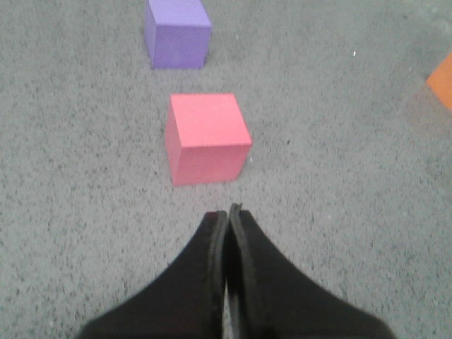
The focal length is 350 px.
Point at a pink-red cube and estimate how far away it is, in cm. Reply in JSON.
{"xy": [207, 139], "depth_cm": 27.7}
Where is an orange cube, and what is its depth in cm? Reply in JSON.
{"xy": [440, 80], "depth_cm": 49.5}
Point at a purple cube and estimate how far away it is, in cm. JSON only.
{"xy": [178, 26], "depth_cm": 36.5}
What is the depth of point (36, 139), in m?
0.31
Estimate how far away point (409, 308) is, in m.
0.29
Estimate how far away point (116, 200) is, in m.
0.29
